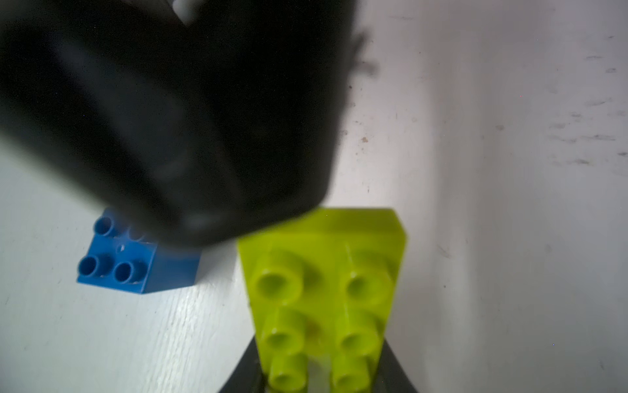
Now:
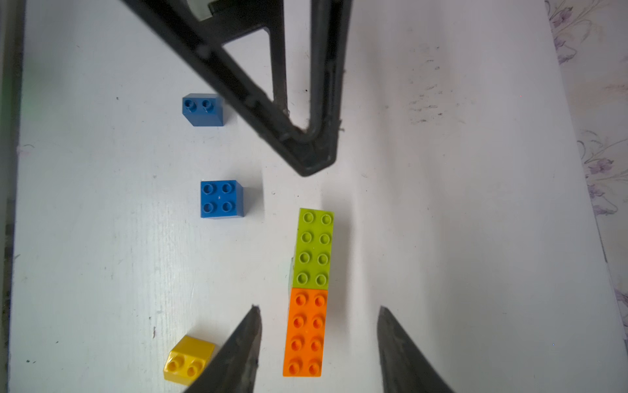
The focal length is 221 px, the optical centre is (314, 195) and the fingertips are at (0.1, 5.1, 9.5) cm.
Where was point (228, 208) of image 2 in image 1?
[128, 275]
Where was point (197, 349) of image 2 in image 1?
out of view
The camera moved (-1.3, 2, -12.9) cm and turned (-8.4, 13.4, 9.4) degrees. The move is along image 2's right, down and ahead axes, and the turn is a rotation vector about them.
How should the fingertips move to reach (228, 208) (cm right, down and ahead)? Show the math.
In image 1: (128, 275)
Lens distortion: small
Without the rotation = (128, 275) rotated by (8.4, -13.4, -9.4) degrees = (51, 295)
Disparity in x = 51 - 228 = -177 px
Pixels from centre = 51 - 314 = -263 px
Depth = (focal length * move right - pixels from centre * move ahead) / disparity = (221 * (-1.3) - (-263) * (-12.9)) / (-177) = (-287.3 - 3392.7) / (-177) = -3680 / (-177) = 20.8 cm
Right of the camera = (x - centre x) * depth / focal length = (228 - 314) * 20.8 / 221 = -8.1 cm
Down from the camera = (y - centre y) * depth / focal length = (208 - 195) * 20.8 / 221 = 1.2 cm
From the fingertips = (right, down, depth) - fingertips = (-8.1, 1.2, 20.8) - (0.1, 5.1, 9.5) = (-8.2, -3.9, 11.3) cm
If I closed now, would that point be between the fingertips? no
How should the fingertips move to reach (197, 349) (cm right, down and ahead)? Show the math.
In image 1: out of view, so can't triangulate
Estimated depth ≈ 20.6 cm
Right of the camera ≈ -10.9 cm
Down from the camera ≈ 13.5 cm
From the fingertips = (right, down, depth) - fingertips = (-10.9, 13.5, 20.6) - (0.1, 5.1, 9.5) = (-11.0, 8.4, 11.1) cm
If I closed now, would that point be between the fingertips? no
